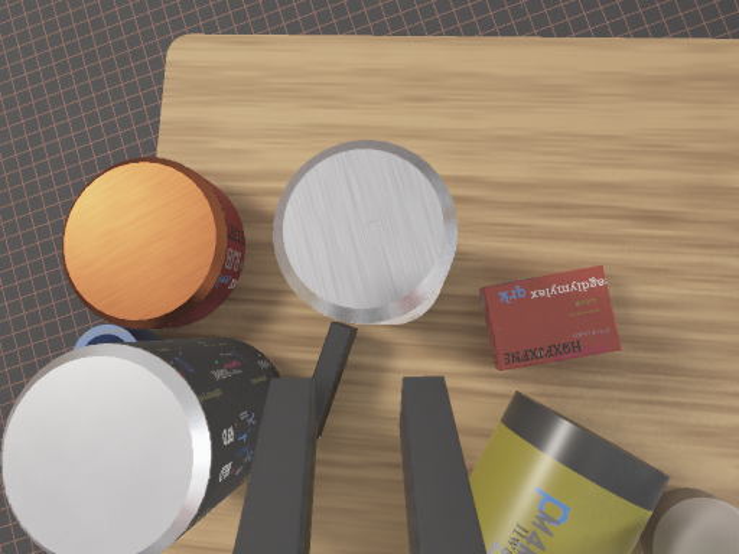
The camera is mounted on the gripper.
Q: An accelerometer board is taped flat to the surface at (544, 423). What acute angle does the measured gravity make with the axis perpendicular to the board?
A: 45 degrees
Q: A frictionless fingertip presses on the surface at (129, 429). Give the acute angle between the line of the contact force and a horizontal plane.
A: 90 degrees
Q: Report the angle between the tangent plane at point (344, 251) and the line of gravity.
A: 90 degrees
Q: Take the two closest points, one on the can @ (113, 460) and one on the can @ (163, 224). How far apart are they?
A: 1.0 centimetres
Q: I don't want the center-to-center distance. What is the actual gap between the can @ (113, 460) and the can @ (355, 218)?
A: 5.0 centimetres
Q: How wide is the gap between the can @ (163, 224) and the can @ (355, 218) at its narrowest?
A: 5.2 centimetres
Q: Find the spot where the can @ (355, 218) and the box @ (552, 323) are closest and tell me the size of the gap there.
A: 1.9 centimetres
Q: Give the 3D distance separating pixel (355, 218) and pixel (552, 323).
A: 14.3 centimetres
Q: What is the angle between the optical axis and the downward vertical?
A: 8 degrees
